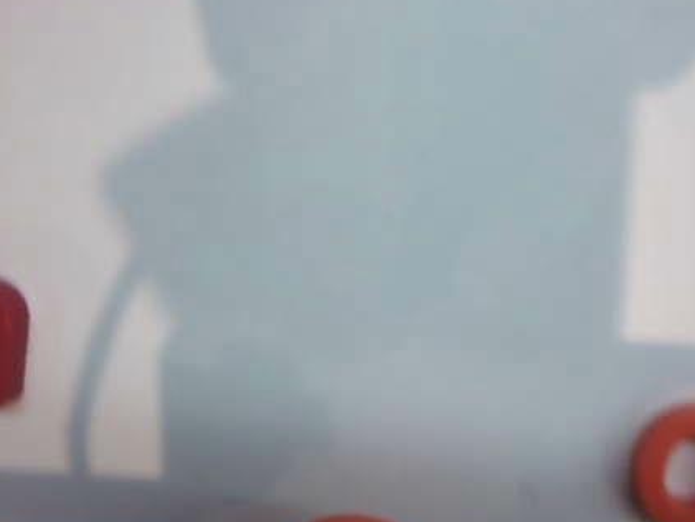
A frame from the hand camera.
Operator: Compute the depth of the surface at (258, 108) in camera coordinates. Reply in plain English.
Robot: The z-distance from the camera to the surface at (258, 108) is 5.0 inches.
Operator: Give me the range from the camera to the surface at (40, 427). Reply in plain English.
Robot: The distance from the camera to the surface at (40, 427) comes out to 5.6 inches.
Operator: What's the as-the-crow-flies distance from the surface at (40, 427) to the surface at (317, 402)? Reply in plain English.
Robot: Measured point to point, the surface at (40, 427) and the surface at (317, 402) are 2.0 inches apart.
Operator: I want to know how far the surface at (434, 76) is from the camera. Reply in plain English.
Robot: The image puts the surface at (434, 76) at a depth of 4.8 inches.
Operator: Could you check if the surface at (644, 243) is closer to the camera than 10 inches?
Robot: yes
